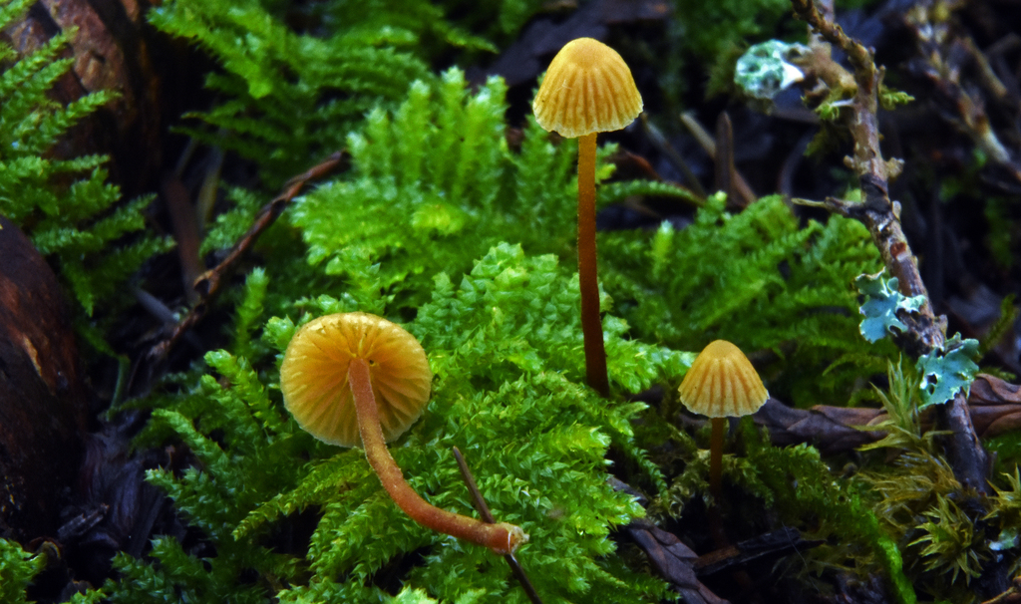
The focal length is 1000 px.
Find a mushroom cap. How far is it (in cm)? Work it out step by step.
Pixel: (333, 388)
Edges: (280, 378), (431, 374)
Apparent size = sqrt((431 - 280)^2 + (378 - 374)^2) = 151 px
Physical size ≈ 1.6 cm
Distance from the camera = focal length * physical size / apparent size = 1000 * 1.6 / 151 = 10.6 cm
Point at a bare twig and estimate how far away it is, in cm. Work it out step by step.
Pixel: (241, 249)
Edges: (150, 359), (339, 151)
Apparent size = sqrt((339 - 150)^2 + (359 - 151)^2) = 281 px
Physical size ≈ 3.8 cm
Distance from the camera = focal length * physical size / apparent size = 1000 * 3.8 / 281 = 13.5 cm
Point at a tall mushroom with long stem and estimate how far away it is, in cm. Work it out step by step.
Pixel: (584, 115)
Edges: (584, 38), (599, 393)
Apparent size = sqrt((599 - 584)^2 + (393 - 38)^2) = 355 px
Physical size ≈ 3.7 cm
Distance from the camera = focal length * physical size / apparent size = 1000 * 3.7 / 355 = 10.4 cm
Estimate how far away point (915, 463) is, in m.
0.113
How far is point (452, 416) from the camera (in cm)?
11.3
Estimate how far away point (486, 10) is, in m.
0.166
